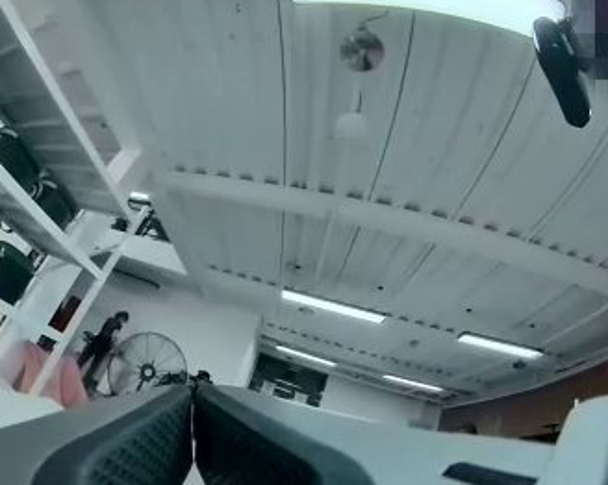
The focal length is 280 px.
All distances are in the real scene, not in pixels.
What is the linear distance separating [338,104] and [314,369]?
6.598 m

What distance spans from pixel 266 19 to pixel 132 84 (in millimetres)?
1249

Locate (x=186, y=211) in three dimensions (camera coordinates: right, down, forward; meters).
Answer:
(-1.448, -0.403, 3.317)

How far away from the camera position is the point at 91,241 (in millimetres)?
1727

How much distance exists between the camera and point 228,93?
6.450ft

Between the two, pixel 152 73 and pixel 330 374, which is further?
pixel 330 374

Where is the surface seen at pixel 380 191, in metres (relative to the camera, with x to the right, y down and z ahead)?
(0.672, -0.434, 2.560)

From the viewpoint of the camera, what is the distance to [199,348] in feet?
16.084

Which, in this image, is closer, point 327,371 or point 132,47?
point 132,47

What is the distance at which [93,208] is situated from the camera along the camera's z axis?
1587mm

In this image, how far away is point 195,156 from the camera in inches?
100.29

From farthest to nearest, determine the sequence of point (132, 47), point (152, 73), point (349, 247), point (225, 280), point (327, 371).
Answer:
point (327, 371) → point (225, 280) → point (349, 247) → point (152, 73) → point (132, 47)

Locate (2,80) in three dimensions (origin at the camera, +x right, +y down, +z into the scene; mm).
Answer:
(-1354, -861, 730)

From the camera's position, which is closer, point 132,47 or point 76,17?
point 76,17

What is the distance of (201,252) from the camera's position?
4.134 meters

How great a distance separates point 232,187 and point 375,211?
130.6cm

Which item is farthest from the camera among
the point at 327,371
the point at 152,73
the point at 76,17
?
the point at 327,371

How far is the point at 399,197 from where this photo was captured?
2574 millimetres

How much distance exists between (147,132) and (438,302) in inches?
158.30

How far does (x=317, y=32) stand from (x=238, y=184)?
59.49 inches

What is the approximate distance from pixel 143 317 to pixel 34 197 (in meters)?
4.777

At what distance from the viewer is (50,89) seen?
2.572ft

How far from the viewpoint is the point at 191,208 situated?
10.560 ft
